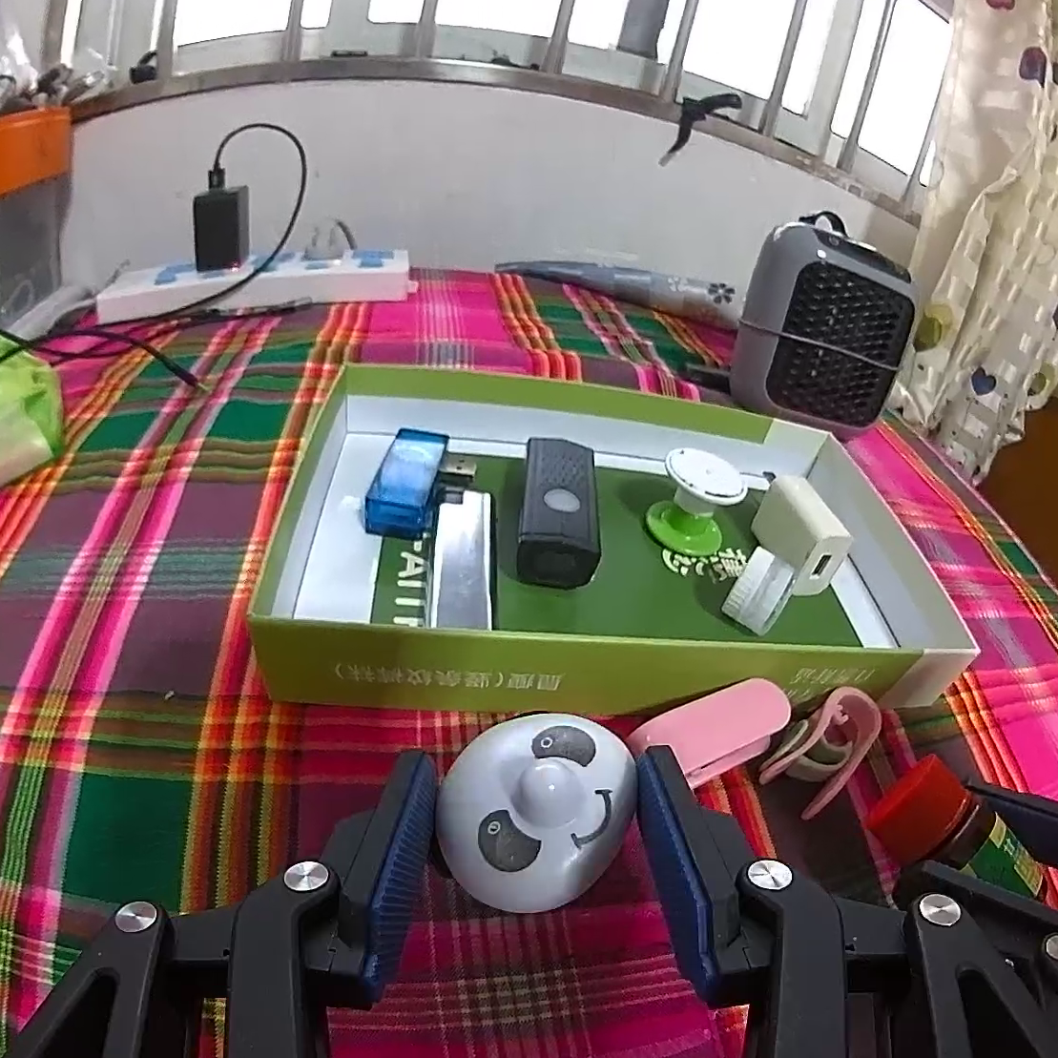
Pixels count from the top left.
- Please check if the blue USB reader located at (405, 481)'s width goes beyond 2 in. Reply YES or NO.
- NO
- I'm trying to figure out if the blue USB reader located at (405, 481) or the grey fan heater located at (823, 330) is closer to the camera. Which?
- The blue USB reader sits closer.
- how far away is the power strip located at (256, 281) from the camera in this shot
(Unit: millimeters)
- Around 349 mm.
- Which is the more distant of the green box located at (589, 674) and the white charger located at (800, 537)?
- The white charger is the farther one.
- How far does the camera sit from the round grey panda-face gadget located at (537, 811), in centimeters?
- It's about 10.5 cm away.
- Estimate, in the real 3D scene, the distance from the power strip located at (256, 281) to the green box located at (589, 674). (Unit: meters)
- Straight line: 0.390 m.
